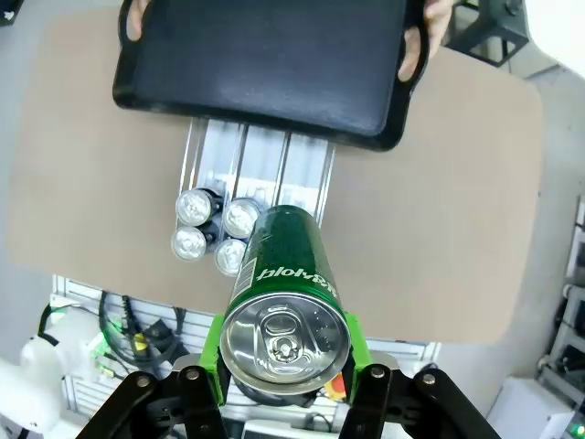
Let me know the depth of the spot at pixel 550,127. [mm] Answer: 1466 millimetres
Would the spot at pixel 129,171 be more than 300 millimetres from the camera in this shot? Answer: Yep
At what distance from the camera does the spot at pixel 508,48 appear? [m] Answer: 1.307 metres
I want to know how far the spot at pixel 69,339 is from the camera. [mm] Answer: 611 millimetres
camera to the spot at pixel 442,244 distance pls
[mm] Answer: 599 millimetres
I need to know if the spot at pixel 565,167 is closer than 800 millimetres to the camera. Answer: Nope
